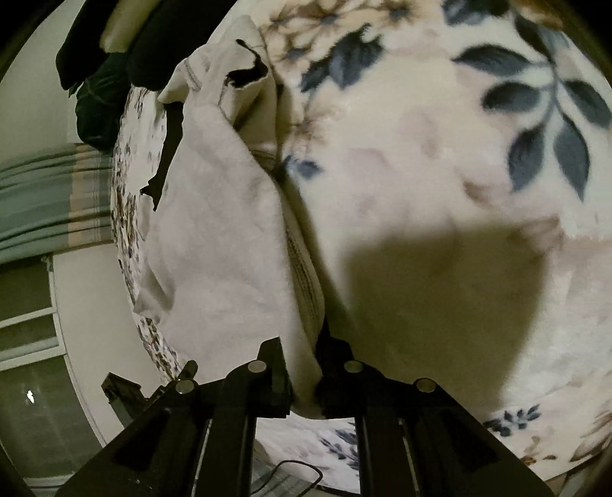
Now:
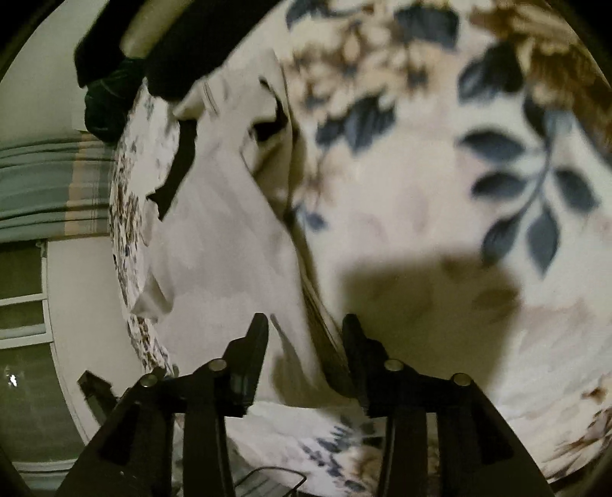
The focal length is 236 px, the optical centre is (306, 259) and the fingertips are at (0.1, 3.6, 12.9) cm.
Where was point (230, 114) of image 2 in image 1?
[211, 82]
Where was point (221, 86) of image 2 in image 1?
[201, 61]
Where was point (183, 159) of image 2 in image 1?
[171, 143]
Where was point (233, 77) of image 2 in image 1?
[212, 50]
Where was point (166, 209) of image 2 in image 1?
[159, 198]
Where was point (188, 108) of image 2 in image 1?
[172, 91]
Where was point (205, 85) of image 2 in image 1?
[187, 65]
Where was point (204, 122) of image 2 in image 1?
[188, 101]
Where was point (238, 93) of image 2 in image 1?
[216, 61]
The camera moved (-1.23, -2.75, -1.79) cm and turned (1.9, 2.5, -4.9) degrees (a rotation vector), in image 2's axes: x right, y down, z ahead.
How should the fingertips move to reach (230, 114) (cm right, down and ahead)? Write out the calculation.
In image 1: (211, 82)
Lens distortion: too large to triangulate
Depth by eye: about 16.3 cm
Right of the camera: about -6.4 cm
Down from the camera: about -12.2 cm
Offset = (right, down, depth) - fingertips = (-6.4, -12.2, 16.3) - (0.1, 3.6, 12.9) = (-6.5, -15.8, 3.4) cm
Would the fingertips close on that exact spot? no
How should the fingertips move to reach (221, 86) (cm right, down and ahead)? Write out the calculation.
In image 1: (201, 61)
Lens distortion: too large to triangulate
Depth by eye: about 17.0 cm
Right of the camera: about -8.2 cm
Down from the camera: about -16.6 cm
Offset = (right, down, depth) - fingertips = (-8.2, -16.6, 17.0) - (0.1, 3.6, 12.9) = (-8.3, -20.2, 4.1) cm
Would the fingertips close on that exact spot? no
